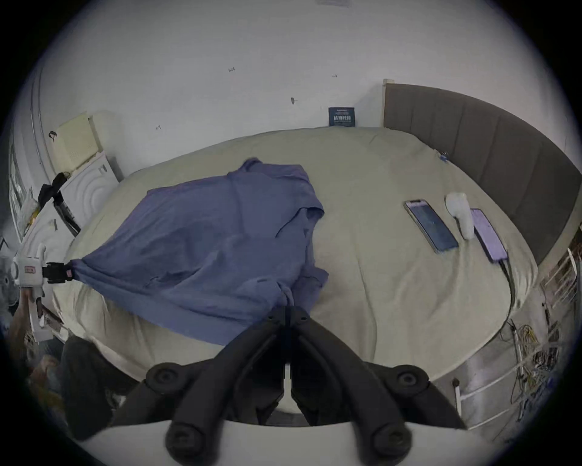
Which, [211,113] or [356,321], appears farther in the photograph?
[211,113]

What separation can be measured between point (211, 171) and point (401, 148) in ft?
2.36

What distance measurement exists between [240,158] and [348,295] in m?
0.62

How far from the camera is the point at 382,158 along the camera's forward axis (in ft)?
1.56

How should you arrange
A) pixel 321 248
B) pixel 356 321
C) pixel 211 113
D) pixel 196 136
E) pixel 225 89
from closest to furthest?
pixel 356 321
pixel 321 248
pixel 225 89
pixel 211 113
pixel 196 136

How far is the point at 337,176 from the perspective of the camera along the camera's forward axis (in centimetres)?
42.4

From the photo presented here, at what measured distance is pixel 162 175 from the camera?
69.6cm

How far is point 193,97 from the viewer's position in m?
0.76

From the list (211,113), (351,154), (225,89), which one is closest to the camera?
(351,154)

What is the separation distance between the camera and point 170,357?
168 mm

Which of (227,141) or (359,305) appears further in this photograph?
(227,141)

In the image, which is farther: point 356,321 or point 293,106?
point 293,106

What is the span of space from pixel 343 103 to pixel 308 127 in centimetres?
29.2

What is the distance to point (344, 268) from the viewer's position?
9.75 inches

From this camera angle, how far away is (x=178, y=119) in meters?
0.84

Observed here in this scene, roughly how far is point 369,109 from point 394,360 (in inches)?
50.62

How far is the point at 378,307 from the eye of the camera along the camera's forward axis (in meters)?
0.20

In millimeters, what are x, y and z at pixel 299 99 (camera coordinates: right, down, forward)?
(48, -823, 857)

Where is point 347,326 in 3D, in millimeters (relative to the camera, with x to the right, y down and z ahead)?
(71, 118, 190)

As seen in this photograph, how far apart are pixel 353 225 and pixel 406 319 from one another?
0.18m

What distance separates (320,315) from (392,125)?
1074mm

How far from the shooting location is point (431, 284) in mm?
202

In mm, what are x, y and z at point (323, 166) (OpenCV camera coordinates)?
(93, -193, 472)
